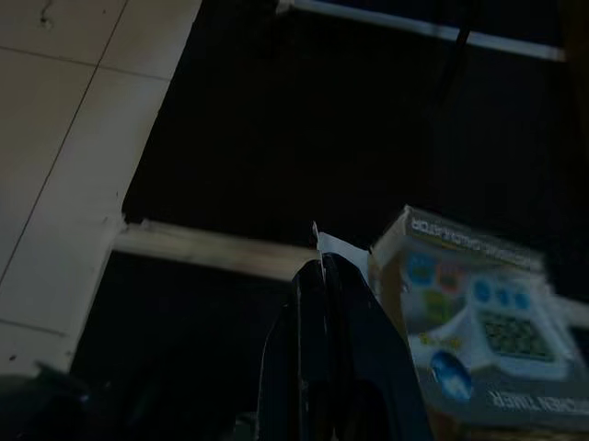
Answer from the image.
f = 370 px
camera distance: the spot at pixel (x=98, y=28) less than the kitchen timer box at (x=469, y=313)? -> No.
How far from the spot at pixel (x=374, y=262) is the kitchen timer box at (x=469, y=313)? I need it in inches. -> 1.5 inches.
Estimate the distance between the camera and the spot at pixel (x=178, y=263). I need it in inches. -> 25.8 inches.
